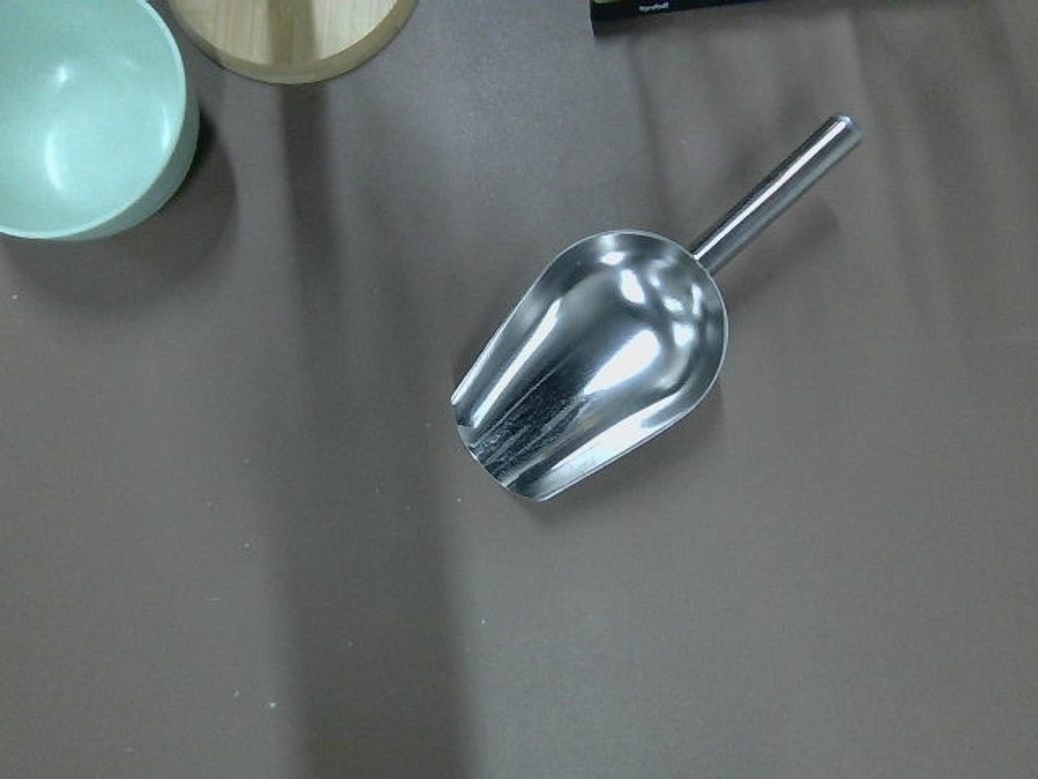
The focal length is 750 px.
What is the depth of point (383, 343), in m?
0.400
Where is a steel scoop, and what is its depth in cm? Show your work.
Pixel: (591, 365)
Endpoints: (487, 471), (842, 115)
Apparent size = √((842 - 487)² + (471 - 115)²) = 503 px
True size ≈ 23.7 cm
Distance from the camera = focal length × true size / apparent size = 750 × 23.7 / 503 = 35.3 cm
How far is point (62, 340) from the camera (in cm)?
40.8
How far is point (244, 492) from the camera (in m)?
0.397
